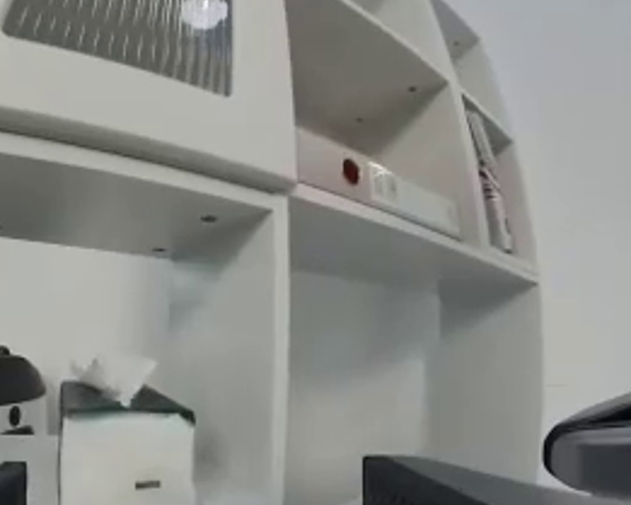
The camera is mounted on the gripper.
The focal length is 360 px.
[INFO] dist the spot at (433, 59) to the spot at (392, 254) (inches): 16.2
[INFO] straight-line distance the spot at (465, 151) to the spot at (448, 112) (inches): 3.2
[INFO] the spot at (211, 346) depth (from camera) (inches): 13.3
